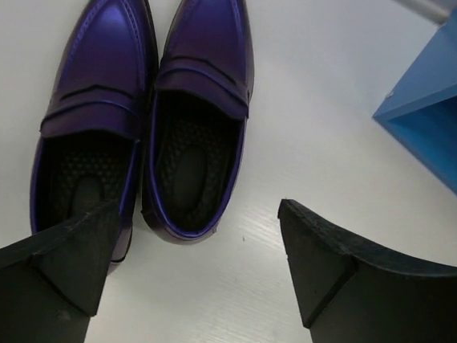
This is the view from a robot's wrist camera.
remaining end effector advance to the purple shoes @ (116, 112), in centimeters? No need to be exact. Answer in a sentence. The axial distance from the jaws to the purple shoes @ (116, 112) is 11 cm.
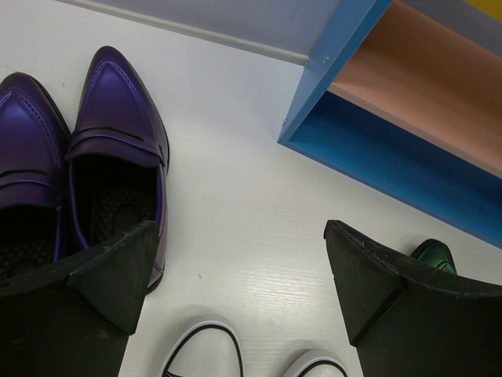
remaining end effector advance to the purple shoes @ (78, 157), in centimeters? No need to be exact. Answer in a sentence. The axial distance from the jaws to the purple shoes @ (78, 157) is 13 cm.
